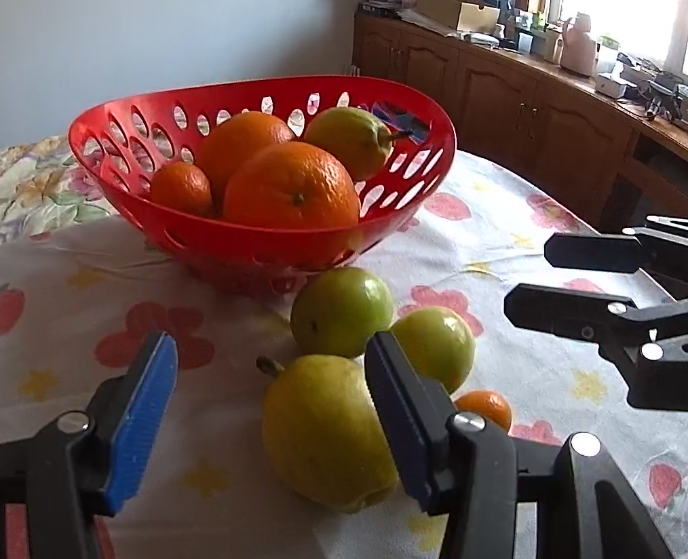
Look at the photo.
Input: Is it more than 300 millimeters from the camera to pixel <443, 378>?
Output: nope
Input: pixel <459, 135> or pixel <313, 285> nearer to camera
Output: pixel <313, 285>
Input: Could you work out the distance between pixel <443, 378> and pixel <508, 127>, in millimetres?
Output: about 1462 millimeters
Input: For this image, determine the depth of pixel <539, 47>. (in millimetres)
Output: about 1413 millimeters
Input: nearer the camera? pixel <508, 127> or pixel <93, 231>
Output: pixel <93, 231>
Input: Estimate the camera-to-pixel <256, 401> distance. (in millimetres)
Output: about 205 millimeters
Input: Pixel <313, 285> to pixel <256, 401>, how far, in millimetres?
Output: about 67 millimeters
